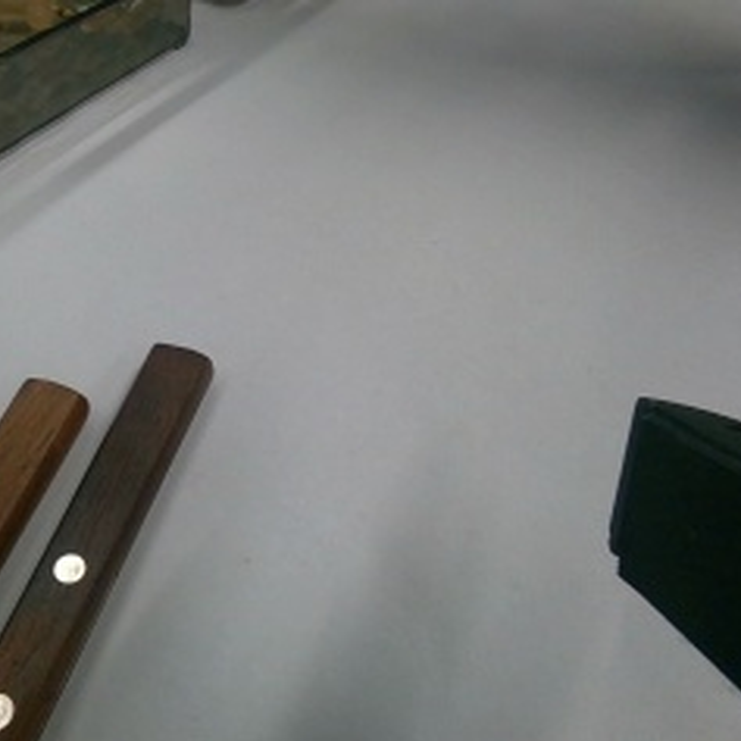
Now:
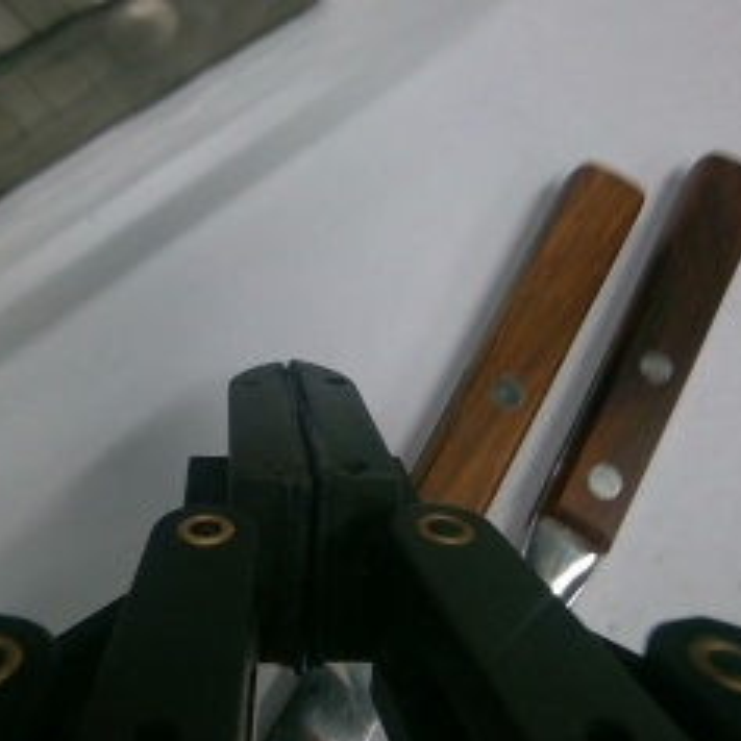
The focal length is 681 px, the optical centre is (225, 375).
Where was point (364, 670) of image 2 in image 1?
out of view
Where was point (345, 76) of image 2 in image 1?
out of view
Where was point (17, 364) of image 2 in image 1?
out of view
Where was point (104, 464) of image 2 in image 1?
out of view
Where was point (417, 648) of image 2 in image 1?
on the gripper
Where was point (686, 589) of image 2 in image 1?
out of view
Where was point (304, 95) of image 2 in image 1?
out of view
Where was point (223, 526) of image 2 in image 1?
on the gripper
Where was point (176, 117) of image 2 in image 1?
out of view
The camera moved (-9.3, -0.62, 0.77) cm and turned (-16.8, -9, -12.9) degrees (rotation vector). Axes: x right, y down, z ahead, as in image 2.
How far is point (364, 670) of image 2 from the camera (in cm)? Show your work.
Match in image 1: out of view, so can't triangulate
Estimated depth: about 9.1 cm
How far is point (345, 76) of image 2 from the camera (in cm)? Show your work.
Match in image 1: out of view, so can't triangulate
Estimated depth: about 16.4 cm
